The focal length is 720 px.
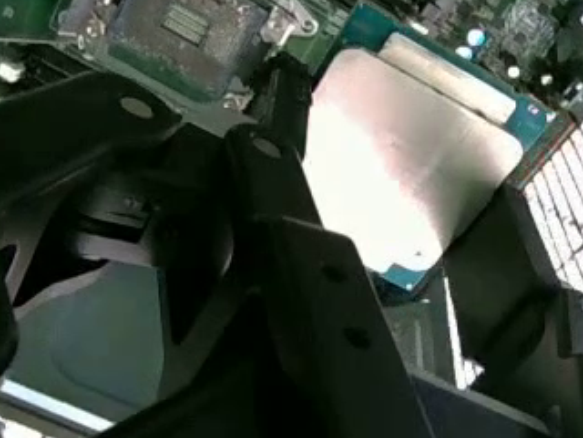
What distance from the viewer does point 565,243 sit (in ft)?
0.874

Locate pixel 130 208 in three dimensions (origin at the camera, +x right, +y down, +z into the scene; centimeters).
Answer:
(-2.3, -0.2, 10.7)

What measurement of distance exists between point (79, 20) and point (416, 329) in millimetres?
206

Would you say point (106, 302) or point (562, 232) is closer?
point (562, 232)

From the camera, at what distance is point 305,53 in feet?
1.094

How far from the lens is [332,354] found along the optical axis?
0.076 m

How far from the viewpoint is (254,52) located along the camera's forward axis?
1.094 feet

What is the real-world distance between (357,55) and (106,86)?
0.048 meters

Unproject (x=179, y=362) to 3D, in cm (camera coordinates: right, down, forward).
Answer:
(-1.6, 2.1, 10.6)

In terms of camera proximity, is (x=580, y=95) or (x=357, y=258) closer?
(x=357, y=258)

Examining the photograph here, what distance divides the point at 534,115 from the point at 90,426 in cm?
19.2

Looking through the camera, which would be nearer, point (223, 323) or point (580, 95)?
point (223, 323)

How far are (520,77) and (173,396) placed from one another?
11.33 inches

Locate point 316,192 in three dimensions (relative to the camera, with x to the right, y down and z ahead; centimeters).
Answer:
(0.5, -0.6, 15.4)

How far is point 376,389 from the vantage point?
0.075m

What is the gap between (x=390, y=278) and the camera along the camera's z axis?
0.166 meters

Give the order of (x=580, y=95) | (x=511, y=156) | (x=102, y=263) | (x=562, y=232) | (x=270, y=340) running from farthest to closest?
(x=580, y=95)
(x=562, y=232)
(x=511, y=156)
(x=102, y=263)
(x=270, y=340)

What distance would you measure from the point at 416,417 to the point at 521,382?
0.154 feet

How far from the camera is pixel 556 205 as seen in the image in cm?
28.6

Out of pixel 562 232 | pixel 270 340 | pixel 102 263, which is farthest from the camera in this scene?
pixel 562 232

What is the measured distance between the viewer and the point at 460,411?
8.7 cm

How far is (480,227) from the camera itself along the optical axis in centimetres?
15.3

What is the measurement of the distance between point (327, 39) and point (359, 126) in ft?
0.639
